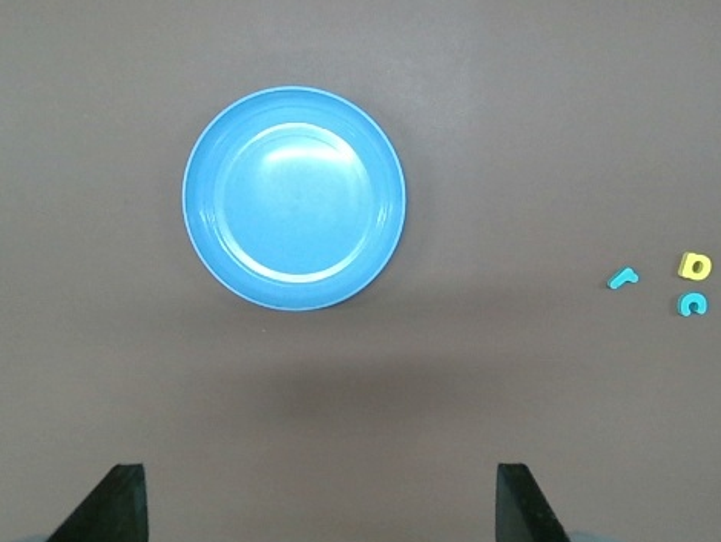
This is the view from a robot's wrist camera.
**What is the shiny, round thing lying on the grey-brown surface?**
A blue plate

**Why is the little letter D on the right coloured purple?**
The letter D is actually yellow, not purple.

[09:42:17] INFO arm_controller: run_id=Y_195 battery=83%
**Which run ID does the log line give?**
The run ID in the log line is Y_195.

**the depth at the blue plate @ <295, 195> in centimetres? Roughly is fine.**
54 cm

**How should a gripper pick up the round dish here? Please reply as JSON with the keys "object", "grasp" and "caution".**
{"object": "round dish", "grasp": "pinch the raised rim from one side", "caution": "keep it level and grip gently, as the surface looks glossy and may slip"}

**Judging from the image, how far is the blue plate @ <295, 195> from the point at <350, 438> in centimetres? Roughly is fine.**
24 cm

